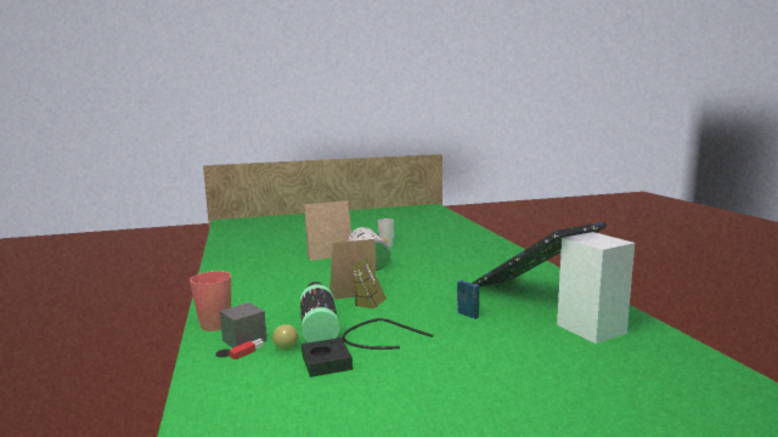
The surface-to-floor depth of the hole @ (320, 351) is 7 mm.
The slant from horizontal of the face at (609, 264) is 90 deg.
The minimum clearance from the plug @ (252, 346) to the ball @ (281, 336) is 17 mm.
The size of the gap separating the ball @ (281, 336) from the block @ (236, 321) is 24 mm.
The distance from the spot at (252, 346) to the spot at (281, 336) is 46 mm.
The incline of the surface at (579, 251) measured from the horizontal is 90 deg.
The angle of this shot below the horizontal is 13 deg.
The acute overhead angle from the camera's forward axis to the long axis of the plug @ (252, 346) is 40 deg.
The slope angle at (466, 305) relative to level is 90 deg.
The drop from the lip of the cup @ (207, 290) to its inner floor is 73 mm.
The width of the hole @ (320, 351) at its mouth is 28 mm.
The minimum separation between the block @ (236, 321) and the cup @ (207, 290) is 32 mm.
